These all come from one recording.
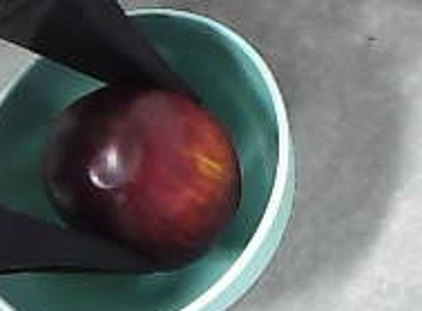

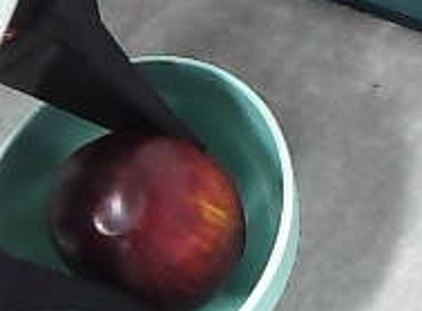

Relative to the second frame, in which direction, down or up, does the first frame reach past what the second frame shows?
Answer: down
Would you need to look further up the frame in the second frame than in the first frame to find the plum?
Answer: no
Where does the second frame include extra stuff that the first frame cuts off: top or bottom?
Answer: top
